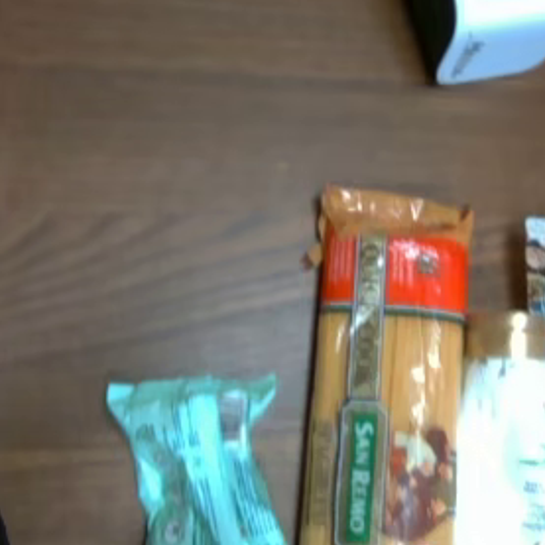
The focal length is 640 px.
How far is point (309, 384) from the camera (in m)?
0.366
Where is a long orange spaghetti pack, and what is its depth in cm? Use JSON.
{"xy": [380, 492], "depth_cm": 32.8}
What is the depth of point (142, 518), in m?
0.330
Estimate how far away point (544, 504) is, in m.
0.360
